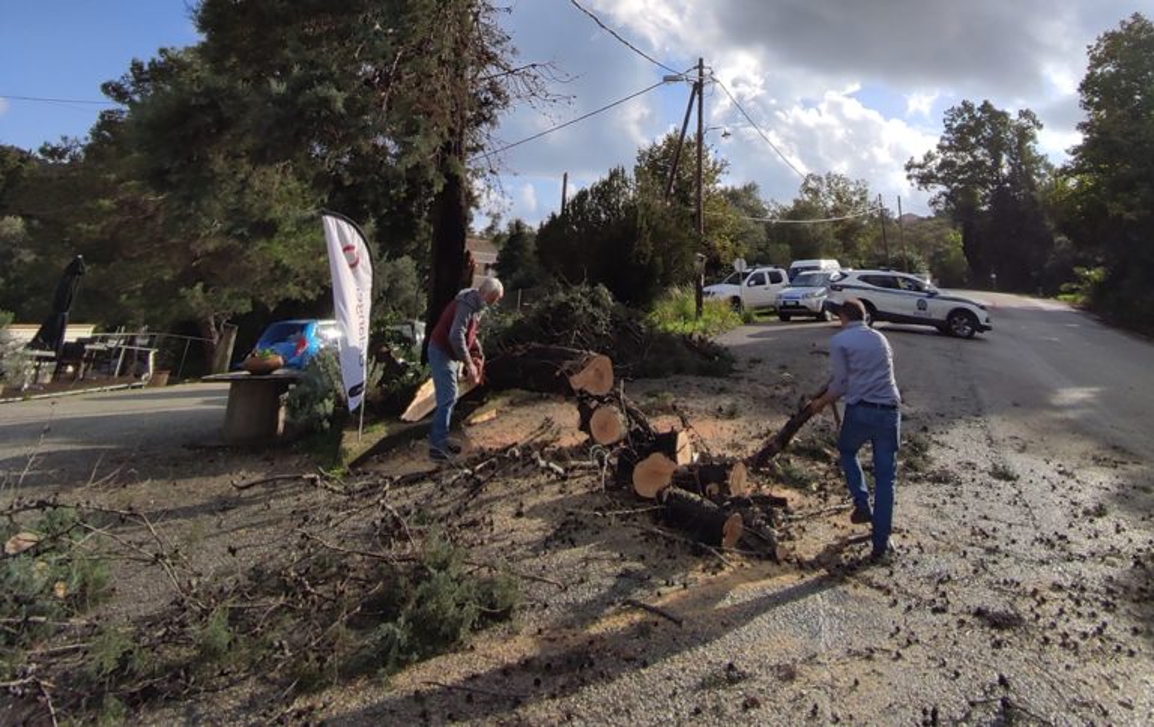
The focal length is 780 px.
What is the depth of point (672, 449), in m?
6.371
